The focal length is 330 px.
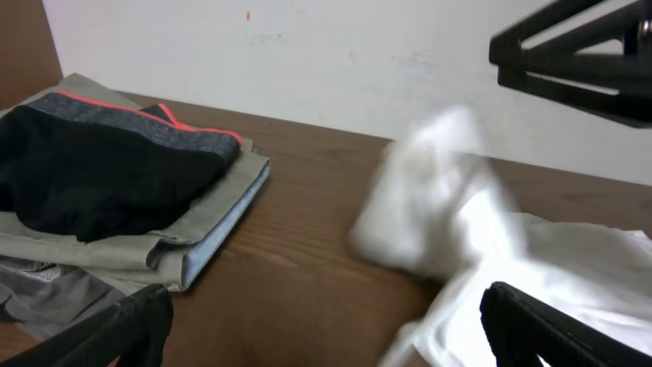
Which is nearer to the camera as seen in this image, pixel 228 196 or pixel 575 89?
pixel 575 89

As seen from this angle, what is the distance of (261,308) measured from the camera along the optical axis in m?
0.280

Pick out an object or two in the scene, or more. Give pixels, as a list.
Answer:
- blurred T-shirt (458, 224)

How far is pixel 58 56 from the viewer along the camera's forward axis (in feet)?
2.030

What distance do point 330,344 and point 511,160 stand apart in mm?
519

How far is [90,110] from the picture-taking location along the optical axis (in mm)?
354

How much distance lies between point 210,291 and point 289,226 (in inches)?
4.49

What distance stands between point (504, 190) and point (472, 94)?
17.1cm

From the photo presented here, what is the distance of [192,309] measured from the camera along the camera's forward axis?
27.0cm

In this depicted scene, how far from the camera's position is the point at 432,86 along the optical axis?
0.562 meters

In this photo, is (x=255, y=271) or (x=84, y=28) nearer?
(x=255, y=271)

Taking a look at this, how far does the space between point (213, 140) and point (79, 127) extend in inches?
5.09

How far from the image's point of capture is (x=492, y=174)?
0.556 m

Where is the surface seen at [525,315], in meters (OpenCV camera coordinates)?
(0.046, 0.031, 0.077)

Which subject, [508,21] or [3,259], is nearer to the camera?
[3,259]

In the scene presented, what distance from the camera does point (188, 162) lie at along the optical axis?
0.323m

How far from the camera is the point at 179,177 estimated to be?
0.306 m

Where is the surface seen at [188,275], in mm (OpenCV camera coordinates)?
(-116, 75, 271)
